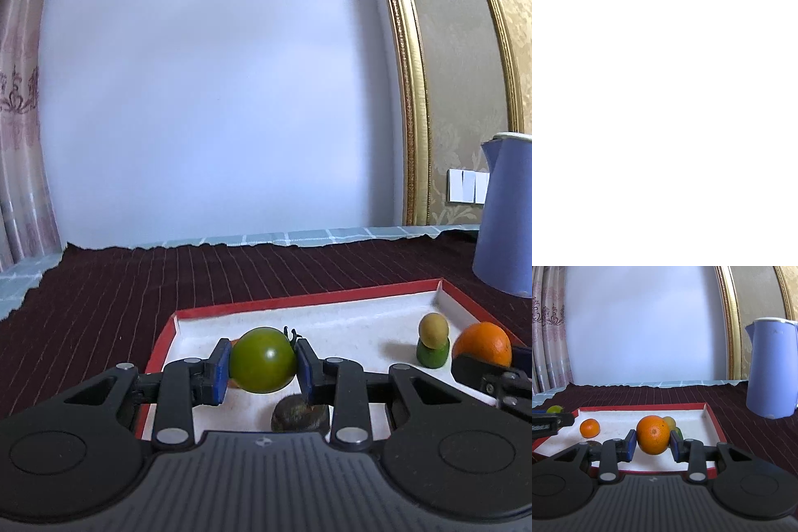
Prompt: What's the depth to the blue electric kettle near (x=778, y=368)?
Response: 26.4 cm

Prompt: What's the distance to the spot at pixel (x=547, y=285) from the camera position?
Response: 70.5 cm

Prompt: How far does the camera sit from the orange near (x=653, y=434)?
Response: 12.9 cm

Prompt: Need depth of the spot at pixel (x=591, y=366) from the camera.
Response: 106.4 cm

Prompt: Please give distance of the blue electric kettle near (x=778, y=368) from the orange near (x=653, y=434).
Response: 31.3 cm

